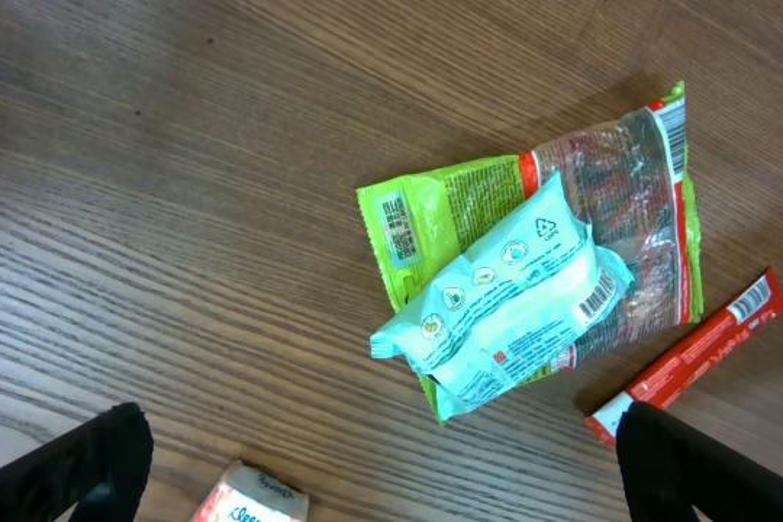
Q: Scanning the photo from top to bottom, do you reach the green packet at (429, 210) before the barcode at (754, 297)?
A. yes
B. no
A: A
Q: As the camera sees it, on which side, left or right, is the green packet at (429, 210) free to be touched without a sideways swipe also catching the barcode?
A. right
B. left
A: B
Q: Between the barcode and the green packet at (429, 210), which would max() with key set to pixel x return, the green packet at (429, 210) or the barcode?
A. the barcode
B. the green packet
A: A
